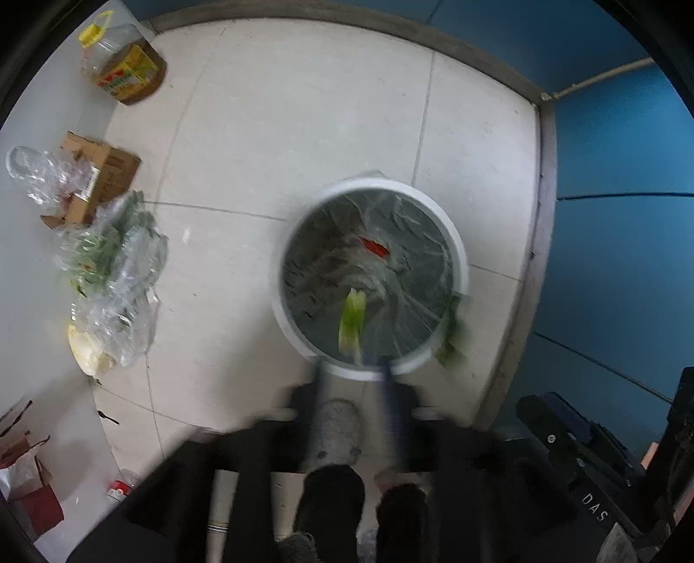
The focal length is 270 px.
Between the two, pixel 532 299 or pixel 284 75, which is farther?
pixel 532 299

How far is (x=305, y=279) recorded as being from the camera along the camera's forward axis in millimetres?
376

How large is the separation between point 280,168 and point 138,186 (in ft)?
1.228

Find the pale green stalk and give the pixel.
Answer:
(352, 323)

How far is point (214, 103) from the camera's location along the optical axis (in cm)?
44.7

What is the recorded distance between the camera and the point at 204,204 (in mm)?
493

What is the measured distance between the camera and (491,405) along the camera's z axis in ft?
1.979

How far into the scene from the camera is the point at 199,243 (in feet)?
1.660

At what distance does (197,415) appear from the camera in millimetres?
577

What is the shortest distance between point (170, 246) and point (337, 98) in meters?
0.506

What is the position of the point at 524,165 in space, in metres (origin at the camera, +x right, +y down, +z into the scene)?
(0.503, -0.357, 0.547)

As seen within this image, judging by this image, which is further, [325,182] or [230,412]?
[230,412]

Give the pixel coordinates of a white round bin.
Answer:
[456, 243]

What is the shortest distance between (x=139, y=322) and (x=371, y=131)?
0.677 meters

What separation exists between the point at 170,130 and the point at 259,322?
528mm

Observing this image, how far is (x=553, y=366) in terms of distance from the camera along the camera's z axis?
418 millimetres

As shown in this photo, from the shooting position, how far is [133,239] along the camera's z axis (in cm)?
42.1

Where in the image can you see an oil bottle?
(126,65)

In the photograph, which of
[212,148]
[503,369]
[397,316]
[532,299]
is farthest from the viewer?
[503,369]

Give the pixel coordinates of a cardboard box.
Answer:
[98,173]

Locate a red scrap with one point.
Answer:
(375, 248)

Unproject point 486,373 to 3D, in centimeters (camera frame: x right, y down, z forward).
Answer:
(39.8, 22.9, 64.3)
